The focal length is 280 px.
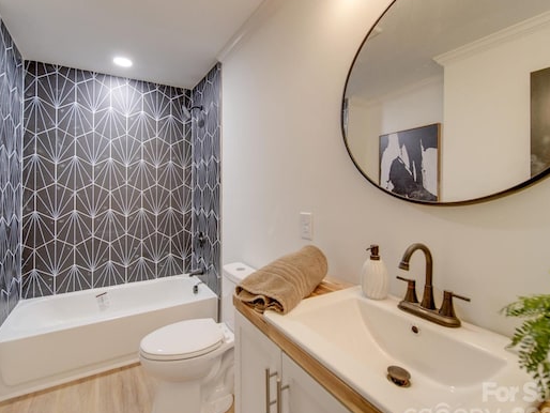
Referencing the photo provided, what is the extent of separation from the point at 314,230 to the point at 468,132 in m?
0.75

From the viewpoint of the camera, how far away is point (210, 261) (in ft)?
8.68

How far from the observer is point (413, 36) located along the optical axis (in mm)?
984

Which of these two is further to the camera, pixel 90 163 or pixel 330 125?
pixel 90 163

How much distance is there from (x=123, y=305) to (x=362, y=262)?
2421 mm

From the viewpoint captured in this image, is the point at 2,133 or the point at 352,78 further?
the point at 2,133

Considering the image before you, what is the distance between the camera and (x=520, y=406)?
0.58 m

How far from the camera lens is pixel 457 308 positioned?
94 cm

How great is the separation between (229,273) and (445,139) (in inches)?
55.8

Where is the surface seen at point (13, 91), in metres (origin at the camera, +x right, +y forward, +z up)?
(-2.06, 1.96, 0.91)

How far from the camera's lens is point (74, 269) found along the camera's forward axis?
8.29ft

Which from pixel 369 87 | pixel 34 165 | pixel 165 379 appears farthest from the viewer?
pixel 34 165

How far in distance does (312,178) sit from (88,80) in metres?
2.50

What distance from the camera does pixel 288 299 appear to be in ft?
3.14

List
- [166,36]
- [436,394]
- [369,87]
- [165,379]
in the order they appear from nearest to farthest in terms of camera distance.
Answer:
[436,394] → [369,87] → [165,379] → [166,36]

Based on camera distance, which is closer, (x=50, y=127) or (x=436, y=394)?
(x=436, y=394)

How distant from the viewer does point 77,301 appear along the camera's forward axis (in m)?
2.45

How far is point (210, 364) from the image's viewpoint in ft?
5.43

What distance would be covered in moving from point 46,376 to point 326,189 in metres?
2.22

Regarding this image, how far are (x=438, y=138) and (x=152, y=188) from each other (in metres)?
2.66

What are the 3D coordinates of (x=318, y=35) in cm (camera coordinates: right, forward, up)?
(21, 135, 85)

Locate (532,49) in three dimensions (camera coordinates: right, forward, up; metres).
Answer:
(0.65, 0.75, 0.40)

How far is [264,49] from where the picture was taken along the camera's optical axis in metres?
1.74
